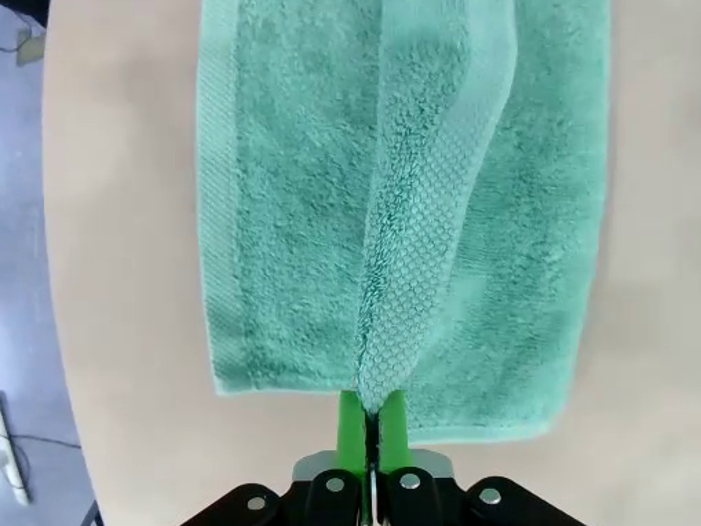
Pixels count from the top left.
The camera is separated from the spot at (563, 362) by 9.2 in.
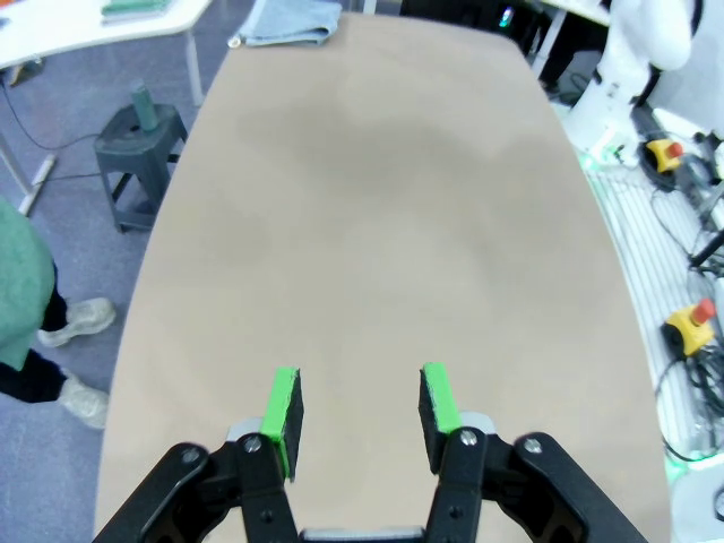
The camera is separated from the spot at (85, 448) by 40.7 in.
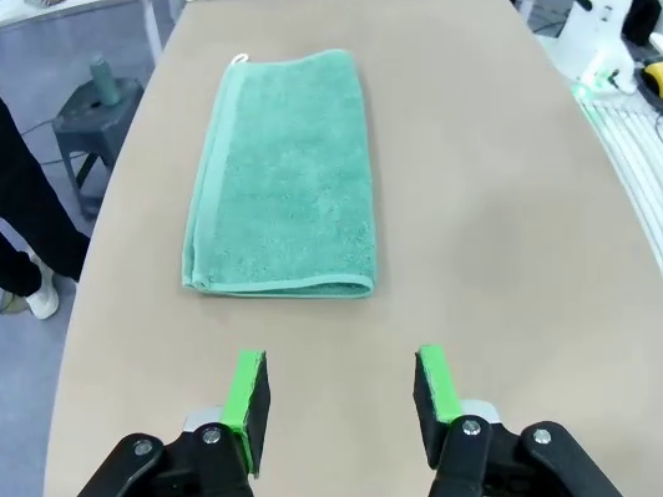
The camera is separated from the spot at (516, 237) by 16.7 in.
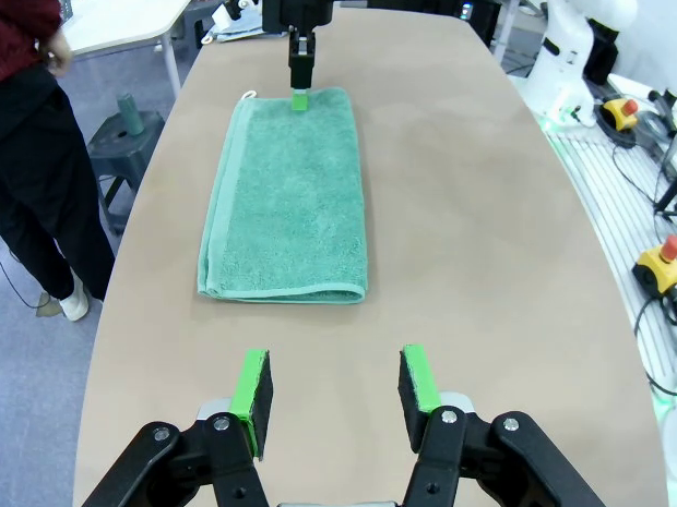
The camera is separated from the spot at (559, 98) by 30.5 in.
